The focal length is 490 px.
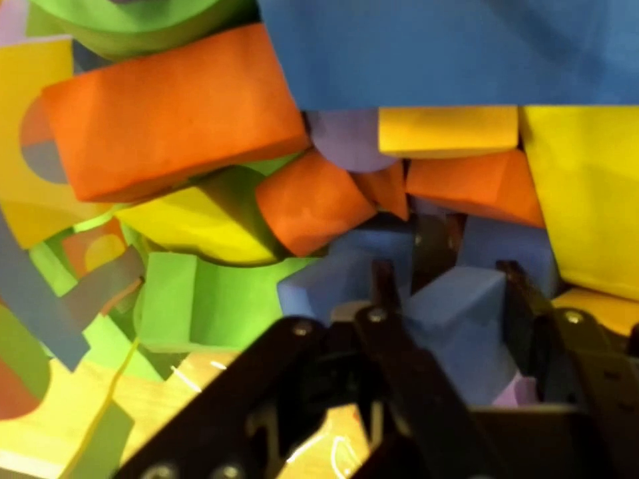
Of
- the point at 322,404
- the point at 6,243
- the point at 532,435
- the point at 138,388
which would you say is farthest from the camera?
the point at 138,388

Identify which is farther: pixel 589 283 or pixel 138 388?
pixel 138 388

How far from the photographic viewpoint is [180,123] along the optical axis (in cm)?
15.2

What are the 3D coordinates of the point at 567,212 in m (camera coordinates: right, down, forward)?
(0.076, -0.008, 0.145)

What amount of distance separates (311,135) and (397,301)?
0.192 feet

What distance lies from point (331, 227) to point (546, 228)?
7.5cm

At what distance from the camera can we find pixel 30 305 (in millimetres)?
176

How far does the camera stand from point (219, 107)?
148 mm

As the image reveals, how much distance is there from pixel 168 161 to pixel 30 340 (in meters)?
0.077

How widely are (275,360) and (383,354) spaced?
0.92 inches

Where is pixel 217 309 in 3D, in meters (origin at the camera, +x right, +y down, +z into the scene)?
(-0.041, 0.028, 0.204)

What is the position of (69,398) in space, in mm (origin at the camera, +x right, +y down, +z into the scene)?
(-159, 102, 328)

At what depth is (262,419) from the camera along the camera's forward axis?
9.4 cm

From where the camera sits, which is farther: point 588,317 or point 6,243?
point 6,243

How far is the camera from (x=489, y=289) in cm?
14.8

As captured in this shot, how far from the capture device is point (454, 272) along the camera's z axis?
0.160 m

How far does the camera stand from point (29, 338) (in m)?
0.170

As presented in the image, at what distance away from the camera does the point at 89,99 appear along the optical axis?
0.508ft

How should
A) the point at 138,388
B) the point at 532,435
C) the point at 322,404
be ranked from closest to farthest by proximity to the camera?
the point at 532,435, the point at 322,404, the point at 138,388

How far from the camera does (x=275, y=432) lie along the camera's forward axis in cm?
10.2

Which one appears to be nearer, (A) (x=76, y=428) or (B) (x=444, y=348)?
(B) (x=444, y=348)

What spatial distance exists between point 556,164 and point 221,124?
0.099 m

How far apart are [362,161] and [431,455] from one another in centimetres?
10.2
